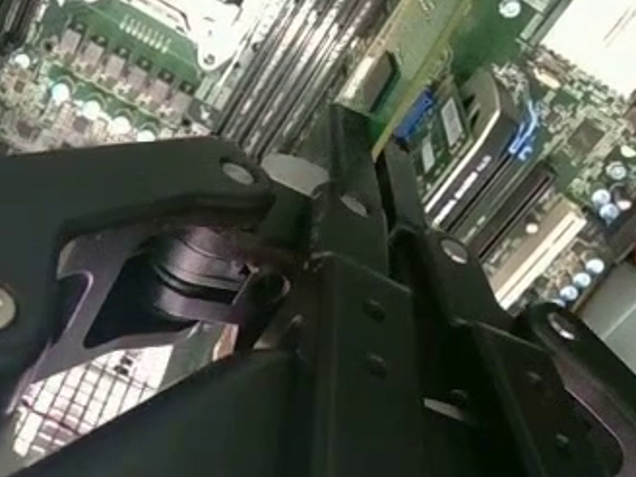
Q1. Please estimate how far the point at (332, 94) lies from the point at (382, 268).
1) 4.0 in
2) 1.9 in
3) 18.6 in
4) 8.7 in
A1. 4

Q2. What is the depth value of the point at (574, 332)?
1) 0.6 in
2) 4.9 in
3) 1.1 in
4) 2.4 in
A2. 2

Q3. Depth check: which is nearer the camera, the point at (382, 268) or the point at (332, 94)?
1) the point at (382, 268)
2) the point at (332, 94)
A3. 1

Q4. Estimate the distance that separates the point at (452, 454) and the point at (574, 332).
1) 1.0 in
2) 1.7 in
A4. 2

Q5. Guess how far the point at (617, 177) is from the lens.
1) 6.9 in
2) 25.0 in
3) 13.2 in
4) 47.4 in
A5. 3

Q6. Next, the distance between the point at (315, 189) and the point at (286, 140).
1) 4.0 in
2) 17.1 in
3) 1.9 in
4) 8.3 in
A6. 4

